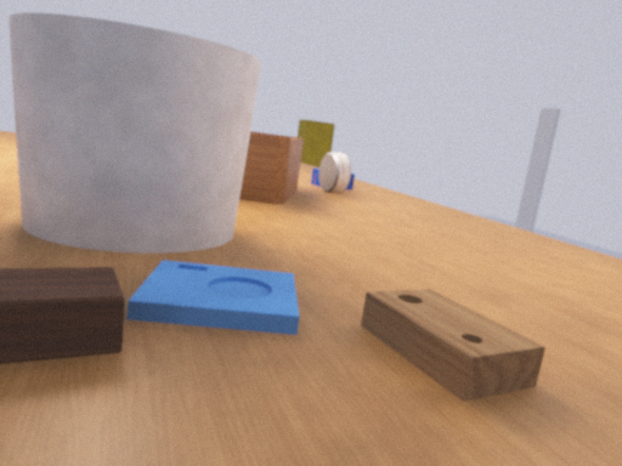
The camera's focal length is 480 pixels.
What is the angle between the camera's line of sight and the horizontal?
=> 12 degrees.
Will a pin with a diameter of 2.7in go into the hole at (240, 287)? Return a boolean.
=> False
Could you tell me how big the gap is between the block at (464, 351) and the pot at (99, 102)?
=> 7.5in.
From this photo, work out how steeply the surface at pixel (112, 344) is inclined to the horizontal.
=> 90 degrees.
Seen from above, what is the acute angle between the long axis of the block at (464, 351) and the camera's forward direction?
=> 29 degrees.
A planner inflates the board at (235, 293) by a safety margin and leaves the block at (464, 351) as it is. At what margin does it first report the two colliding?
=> 1.7in.
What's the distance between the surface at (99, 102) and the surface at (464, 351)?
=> 12.5in.
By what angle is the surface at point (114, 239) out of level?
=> 86 degrees.
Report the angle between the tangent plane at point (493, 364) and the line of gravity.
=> 0 degrees.
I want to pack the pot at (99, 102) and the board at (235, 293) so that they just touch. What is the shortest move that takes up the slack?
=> 2.3in.
